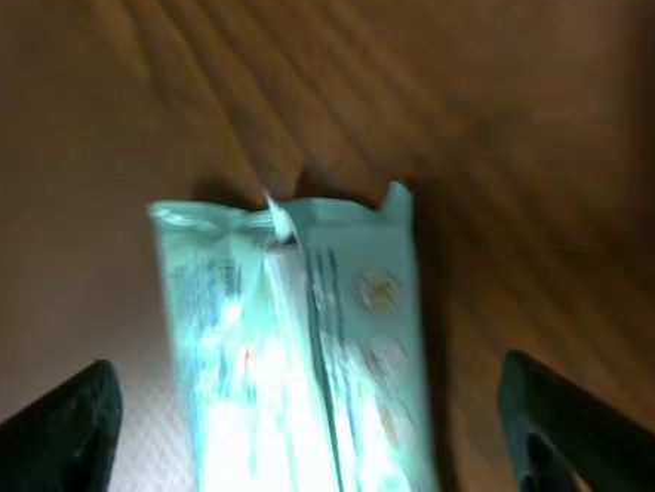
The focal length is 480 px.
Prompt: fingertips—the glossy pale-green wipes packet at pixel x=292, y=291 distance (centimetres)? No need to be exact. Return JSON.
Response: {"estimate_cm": 5}

